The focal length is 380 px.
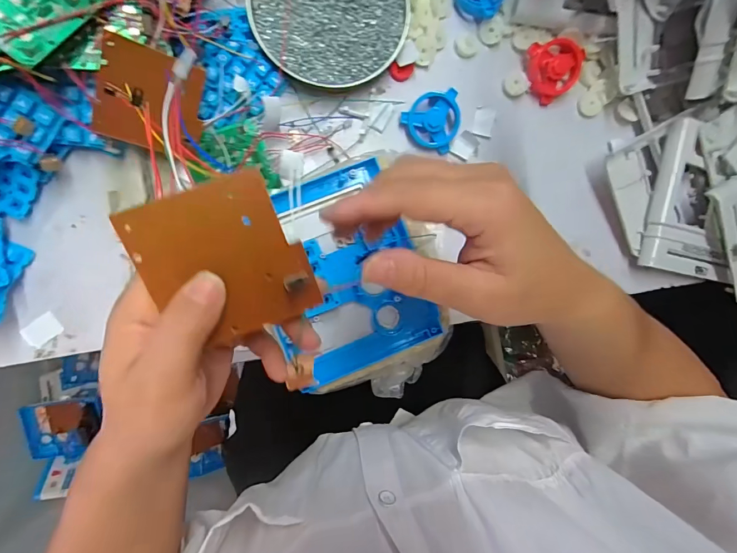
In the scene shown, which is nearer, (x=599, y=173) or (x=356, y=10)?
(x=356, y=10)

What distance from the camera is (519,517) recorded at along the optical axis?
0.223m

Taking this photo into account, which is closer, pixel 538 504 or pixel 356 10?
pixel 538 504

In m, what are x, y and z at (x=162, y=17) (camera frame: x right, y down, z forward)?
(-0.151, -0.190, 0.279)

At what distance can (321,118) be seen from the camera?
35.5 centimetres

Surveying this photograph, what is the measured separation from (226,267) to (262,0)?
283 mm

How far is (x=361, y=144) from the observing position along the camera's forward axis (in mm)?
361

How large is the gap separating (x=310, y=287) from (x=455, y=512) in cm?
17.0

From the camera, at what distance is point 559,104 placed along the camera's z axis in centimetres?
38.3

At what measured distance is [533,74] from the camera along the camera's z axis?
14.33 inches

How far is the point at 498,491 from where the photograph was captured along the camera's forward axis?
23.7cm

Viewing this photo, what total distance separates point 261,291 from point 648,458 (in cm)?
28.4

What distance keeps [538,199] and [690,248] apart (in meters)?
0.156

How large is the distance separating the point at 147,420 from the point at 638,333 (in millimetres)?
277

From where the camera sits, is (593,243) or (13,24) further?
(593,243)

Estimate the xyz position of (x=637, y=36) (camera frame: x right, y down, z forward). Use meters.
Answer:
(0.247, -0.220, 0.350)

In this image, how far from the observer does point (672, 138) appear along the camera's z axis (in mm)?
368

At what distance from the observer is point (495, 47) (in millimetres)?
372

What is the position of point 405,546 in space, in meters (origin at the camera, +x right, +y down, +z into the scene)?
(0.022, 0.159, 0.224)

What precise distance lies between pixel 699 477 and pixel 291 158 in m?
0.369

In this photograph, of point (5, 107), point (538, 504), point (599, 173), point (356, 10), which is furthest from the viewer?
point (599, 173)

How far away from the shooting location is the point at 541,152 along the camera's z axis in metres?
0.384

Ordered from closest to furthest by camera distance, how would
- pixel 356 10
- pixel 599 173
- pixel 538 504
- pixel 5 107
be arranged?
1. pixel 538 504
2. pixel 5 107
3. pixel 356 10
4. pixel 599 173
